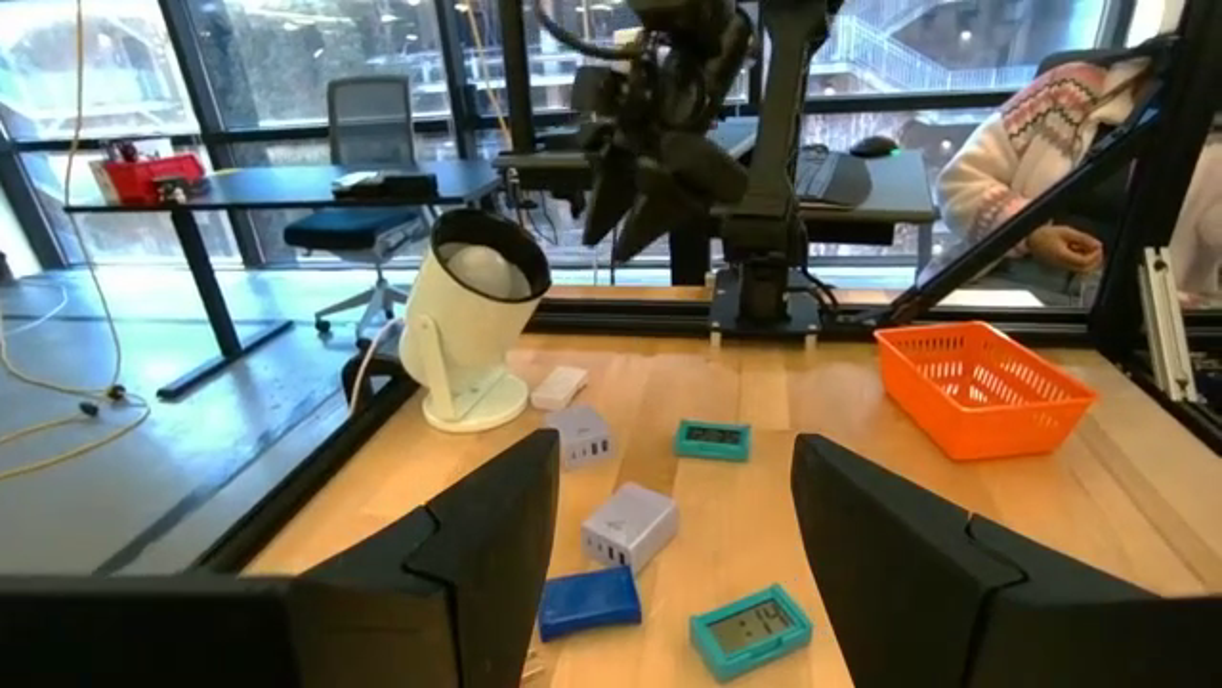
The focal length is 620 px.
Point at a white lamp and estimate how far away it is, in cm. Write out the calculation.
Pixel: (482, 285)
Endpoints: (451, 430), (494, 216)
Size in the image = √((494 − 451)² + (430 − 216)²) = 218 px
Physical size ≈ 20.1 cm
Depth = focal length × physical size ÷ size in the image = 620 × 20.1 ÷ 218 = 57.2 cm
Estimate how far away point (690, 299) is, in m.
0.809
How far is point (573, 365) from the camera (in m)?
0.690
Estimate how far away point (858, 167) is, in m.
1.218
